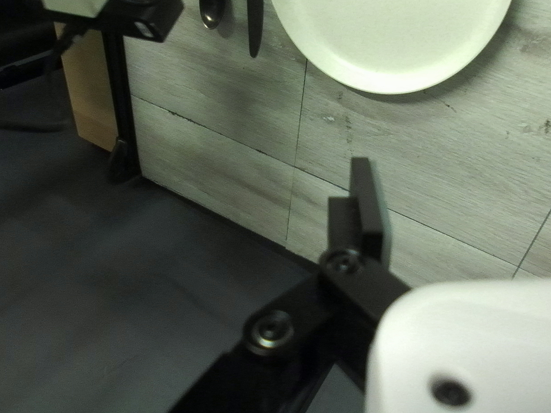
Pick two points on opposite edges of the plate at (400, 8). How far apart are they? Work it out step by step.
Actual span ≈ 23.1 cm
Edge pixels: (279, 20), (502, 20)
Span in pixels = 502 - 279 = 223 px
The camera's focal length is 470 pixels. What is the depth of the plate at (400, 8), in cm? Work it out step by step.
Depth = focal length * actual span / span in pixels = 470 * 23.1 / 223 = 48.7 cm
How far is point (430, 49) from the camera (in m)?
0.464
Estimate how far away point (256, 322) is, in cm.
9.6
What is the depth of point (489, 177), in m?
0.508
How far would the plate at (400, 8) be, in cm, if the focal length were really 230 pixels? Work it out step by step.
Depth = focal length * actual span / span in pixels = 230 * 23.1 / 223 = 23.8 cm
